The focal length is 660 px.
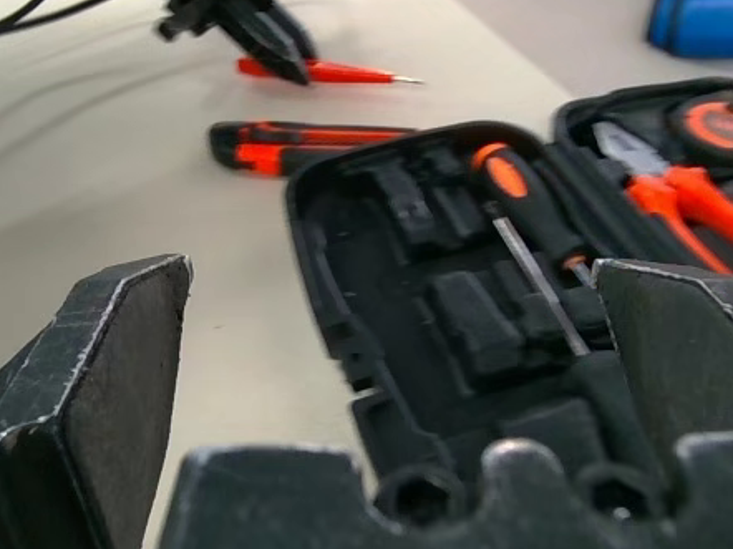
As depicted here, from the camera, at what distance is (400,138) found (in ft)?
1.07

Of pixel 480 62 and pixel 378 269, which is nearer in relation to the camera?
pixel 378 269

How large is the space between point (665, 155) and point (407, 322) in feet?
0.54

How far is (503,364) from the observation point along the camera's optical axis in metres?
0.25

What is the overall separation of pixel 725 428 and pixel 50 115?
1.386 feet

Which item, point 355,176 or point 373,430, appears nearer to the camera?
point 373,430

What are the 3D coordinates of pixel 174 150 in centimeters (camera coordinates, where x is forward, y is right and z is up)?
(37.5, -11.1, 7.2)

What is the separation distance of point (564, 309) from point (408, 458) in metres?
0.09

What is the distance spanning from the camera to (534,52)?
17.07 inches

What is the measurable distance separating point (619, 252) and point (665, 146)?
0.09m

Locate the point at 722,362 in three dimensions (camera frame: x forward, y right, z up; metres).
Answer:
(0.071, 0.038, -0.009)

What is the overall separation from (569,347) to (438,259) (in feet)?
0.23

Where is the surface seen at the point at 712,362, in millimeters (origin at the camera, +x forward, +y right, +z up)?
(72, 38, -10)

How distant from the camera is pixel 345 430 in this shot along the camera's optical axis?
25.0cm

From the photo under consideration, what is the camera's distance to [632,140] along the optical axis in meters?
0.33

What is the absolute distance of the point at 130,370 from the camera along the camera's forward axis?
73mm

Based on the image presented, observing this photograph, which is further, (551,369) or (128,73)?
(128,73)

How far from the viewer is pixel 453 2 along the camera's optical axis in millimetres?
489

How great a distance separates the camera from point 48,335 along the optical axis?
67 millimetres

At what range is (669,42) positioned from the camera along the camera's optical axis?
1.343 ft

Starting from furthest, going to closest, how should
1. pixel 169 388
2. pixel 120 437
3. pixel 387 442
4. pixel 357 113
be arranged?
pixel 357 113
pixel 387 442
pixel 169 388
pixel 120 437

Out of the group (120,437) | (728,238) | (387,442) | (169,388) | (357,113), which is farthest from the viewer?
(357,113)

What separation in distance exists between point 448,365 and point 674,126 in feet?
0.61
